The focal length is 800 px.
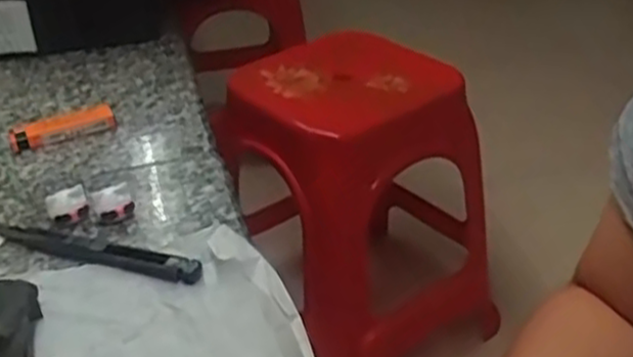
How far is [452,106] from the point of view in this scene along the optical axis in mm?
1286

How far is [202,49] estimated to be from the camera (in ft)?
6.882

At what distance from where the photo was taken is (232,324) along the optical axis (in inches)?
16.51

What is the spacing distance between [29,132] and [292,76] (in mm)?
737

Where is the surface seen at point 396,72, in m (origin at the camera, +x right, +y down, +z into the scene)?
(0.126, -0.169, 1.281)

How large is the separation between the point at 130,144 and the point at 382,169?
0.637 m

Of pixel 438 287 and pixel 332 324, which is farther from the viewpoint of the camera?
pixel 438 287

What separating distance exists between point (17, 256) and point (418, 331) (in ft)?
3.335

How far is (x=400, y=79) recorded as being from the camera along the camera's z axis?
4.166ft

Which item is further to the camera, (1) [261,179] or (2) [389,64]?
(1) [261,179]

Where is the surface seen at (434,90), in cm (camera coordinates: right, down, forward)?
(18.2, -13.7, 125.5)

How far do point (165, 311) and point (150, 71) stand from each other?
1.176ft

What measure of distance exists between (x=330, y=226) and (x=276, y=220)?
0.501 m

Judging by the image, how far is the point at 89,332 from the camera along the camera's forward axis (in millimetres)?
417

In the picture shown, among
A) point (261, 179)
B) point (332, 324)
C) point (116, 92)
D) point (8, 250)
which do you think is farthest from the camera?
point (261, 179)

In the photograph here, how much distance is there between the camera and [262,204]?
160.4 centimetres

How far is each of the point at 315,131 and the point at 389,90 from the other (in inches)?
6.07

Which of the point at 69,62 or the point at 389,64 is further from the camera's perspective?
the point at 389,64

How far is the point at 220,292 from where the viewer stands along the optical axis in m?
0.442

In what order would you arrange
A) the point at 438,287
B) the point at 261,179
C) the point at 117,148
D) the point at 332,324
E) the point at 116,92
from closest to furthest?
1. the point at 117,148
2. the point at 116,92
3. the point at 332,324
4. the point at 438,287
5. the point at 261,179

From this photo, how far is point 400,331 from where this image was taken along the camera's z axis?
136.2 cm

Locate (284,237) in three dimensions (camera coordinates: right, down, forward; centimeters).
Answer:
(-6.9, 12.9, 175.2)

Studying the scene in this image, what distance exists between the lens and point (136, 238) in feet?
1.615
